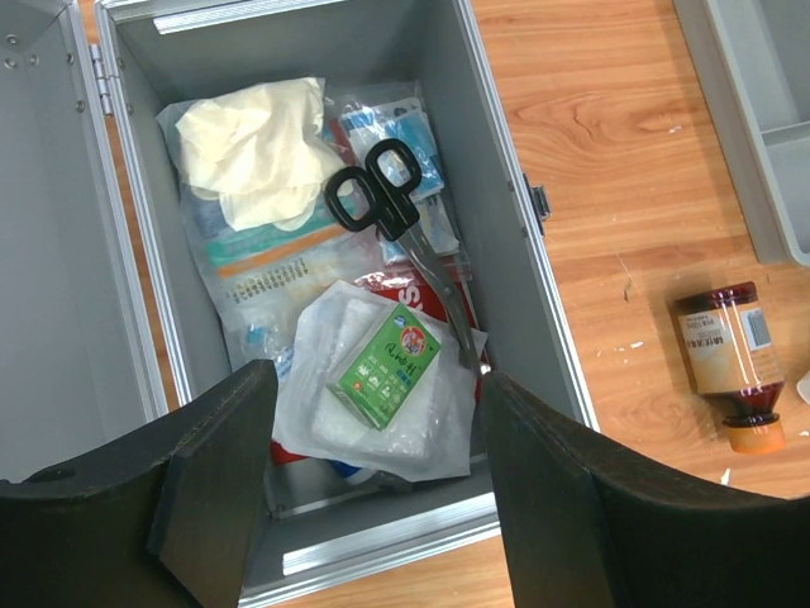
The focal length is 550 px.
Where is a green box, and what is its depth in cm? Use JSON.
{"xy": [386, 365], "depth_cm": 26.9}
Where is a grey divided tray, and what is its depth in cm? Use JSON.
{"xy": [808, 139], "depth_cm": 37.9}
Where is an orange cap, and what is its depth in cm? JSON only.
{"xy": [757, 438], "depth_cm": 31.5}
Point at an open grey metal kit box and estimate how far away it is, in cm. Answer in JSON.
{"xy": [530, 317], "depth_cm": 25.0}
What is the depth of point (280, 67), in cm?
29.0
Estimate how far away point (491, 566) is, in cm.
32.6
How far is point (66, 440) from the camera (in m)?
0.208
